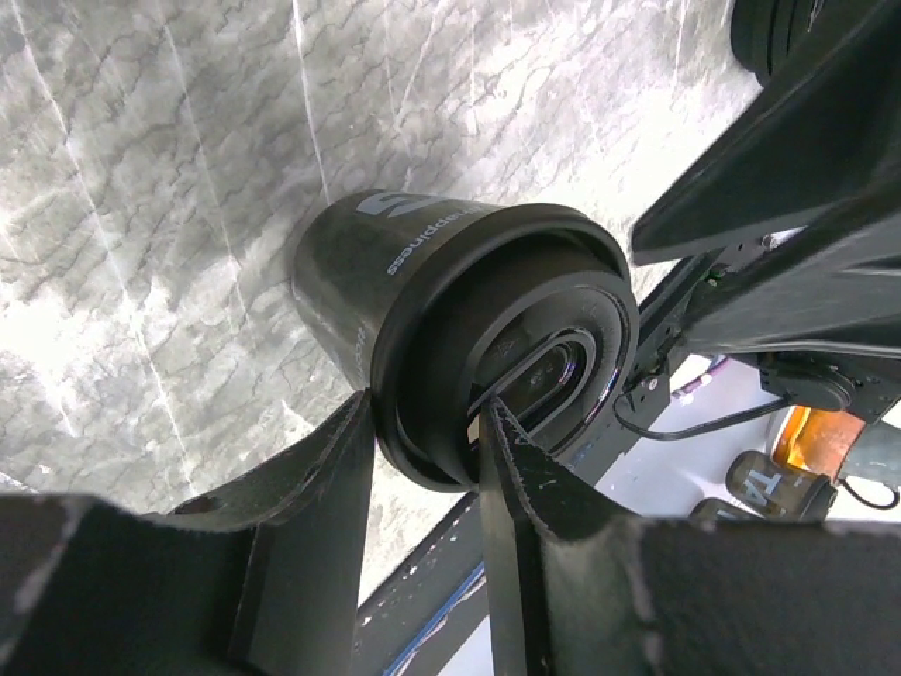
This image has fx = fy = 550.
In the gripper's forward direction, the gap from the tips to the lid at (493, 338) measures 0.7 centimetres.
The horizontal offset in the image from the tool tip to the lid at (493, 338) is 1.7 centimetres right.
